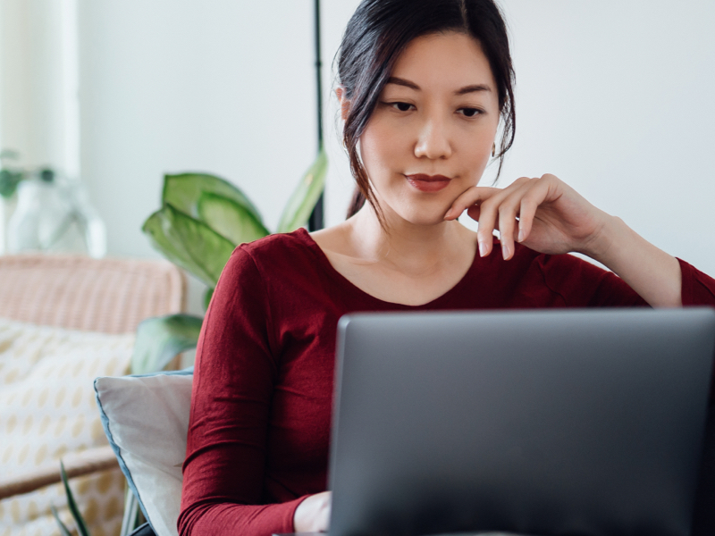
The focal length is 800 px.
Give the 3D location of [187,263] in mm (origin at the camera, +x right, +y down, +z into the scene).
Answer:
(-319, -9, 1489)

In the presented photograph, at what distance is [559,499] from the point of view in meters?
0.61

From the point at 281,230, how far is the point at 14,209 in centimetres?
134

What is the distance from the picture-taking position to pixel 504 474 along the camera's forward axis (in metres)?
0.59

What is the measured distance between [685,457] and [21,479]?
1038 mm

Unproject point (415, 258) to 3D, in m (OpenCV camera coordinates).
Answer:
(0.08, -0.01, 1.12)

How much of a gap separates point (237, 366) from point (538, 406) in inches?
18.5

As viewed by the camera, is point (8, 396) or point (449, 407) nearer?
point (449, 407)

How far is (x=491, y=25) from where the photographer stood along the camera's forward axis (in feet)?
3.34

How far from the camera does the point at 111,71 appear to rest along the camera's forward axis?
2.56 metres

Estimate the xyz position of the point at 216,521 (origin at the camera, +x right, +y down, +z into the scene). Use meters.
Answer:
(-0.15, 0.27, 0.85)

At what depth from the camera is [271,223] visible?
2.11 metres

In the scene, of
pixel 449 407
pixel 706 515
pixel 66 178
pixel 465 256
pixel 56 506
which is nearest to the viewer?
pixel 449 407

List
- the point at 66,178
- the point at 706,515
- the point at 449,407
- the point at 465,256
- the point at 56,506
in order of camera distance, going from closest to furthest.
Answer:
the point at 449,407, the point at 706,515, the point at 465,256, the point at 56,506, the point at 66,178

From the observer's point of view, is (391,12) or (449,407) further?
(391,12)

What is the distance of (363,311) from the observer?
103cm

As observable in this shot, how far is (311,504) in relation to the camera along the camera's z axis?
0.75 m

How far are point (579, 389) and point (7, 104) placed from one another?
93.5 inches

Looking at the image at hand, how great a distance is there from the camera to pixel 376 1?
101 centimetres

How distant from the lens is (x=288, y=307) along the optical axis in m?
1.01

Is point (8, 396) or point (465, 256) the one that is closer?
point (465, 256)

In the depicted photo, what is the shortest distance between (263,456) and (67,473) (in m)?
0.50

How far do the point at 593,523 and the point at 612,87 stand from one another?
85 cm
